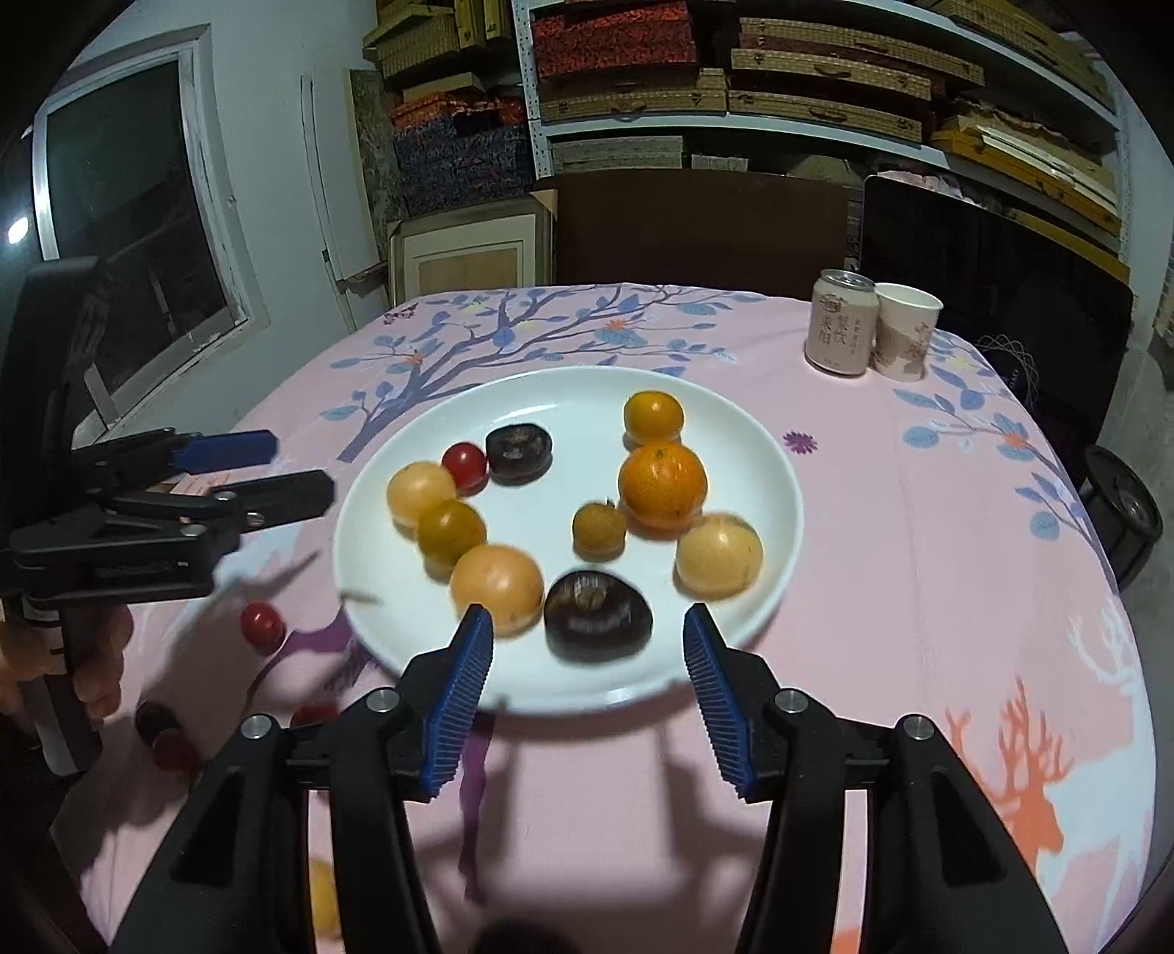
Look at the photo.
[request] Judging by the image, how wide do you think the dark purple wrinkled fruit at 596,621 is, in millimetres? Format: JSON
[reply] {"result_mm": 46}
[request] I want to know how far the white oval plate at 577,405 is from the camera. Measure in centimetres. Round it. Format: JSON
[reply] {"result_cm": 33}
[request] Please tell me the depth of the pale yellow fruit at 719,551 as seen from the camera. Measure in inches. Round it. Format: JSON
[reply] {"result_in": 8}
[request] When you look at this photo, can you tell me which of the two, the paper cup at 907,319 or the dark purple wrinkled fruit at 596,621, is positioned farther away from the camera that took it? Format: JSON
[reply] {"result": "paper cup"}
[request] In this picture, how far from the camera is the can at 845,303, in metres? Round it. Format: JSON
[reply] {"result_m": 0.32}
